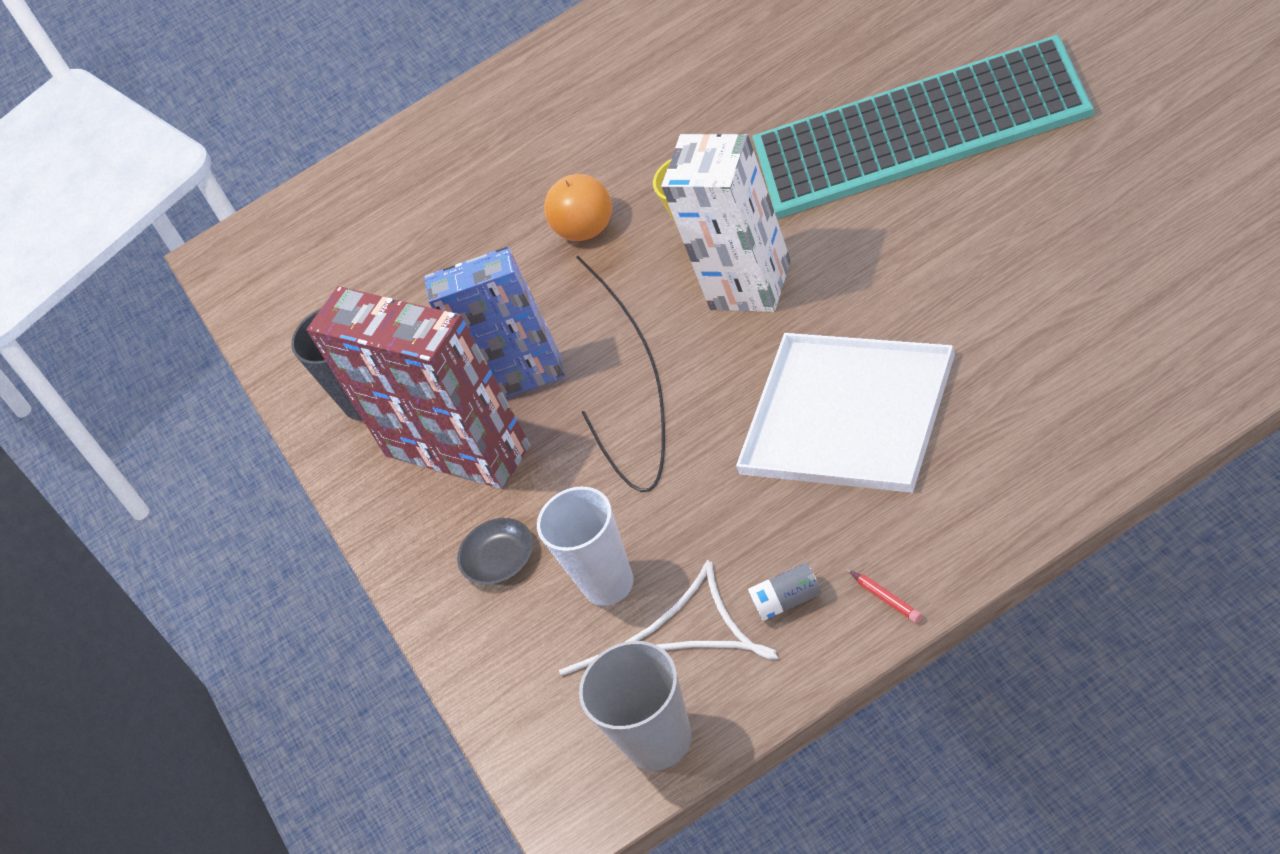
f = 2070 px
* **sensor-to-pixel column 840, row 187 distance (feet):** 7.4
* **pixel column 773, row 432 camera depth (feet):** 6.8
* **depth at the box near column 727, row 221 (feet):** 6.8
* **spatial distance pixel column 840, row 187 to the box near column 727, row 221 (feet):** 0.7
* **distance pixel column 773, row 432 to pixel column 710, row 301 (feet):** 0.6
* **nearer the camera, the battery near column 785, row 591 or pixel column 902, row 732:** battery near column 785, row 591
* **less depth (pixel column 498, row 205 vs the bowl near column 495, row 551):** bowl near column 495, row 551
